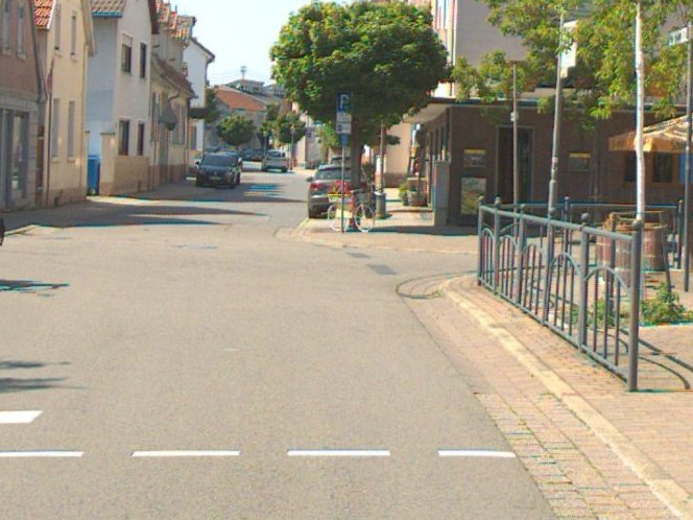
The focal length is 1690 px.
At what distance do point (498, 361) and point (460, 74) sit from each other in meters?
22.8

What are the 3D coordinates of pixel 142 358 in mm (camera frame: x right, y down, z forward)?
(-1540, 706, 12855)

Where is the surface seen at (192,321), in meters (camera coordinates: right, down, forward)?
(-1.45, 0.54, 15.95)

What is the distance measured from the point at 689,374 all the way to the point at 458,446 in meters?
3.28

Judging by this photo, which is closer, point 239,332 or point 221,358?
point 221,358

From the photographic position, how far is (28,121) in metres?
43.1

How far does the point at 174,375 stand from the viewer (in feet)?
38.7

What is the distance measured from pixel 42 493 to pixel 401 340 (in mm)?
6836

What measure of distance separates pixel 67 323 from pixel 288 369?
4.33 meters

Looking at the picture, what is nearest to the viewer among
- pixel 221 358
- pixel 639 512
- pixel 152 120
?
pixel 639 512

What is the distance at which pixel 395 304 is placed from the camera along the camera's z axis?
18250 millimetres

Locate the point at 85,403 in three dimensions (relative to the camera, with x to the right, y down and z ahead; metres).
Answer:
(-1.56, 0.81, 10.19)

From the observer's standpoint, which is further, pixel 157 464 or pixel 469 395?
pixel 469 395

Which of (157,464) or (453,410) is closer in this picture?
(157,464)

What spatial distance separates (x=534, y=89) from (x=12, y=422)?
31227mm

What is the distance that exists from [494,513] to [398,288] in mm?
13916

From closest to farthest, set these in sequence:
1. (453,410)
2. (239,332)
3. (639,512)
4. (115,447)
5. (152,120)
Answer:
1. (639,512)
2. (115,447)
3. (453,410)
4. (239,332)
5. (152,120)

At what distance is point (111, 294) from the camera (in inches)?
754

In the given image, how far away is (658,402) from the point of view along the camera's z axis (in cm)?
1007

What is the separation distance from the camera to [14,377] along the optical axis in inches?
468

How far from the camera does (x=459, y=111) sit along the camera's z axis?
132 feet

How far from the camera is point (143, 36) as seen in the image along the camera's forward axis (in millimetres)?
63050

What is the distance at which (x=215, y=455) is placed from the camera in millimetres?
8308
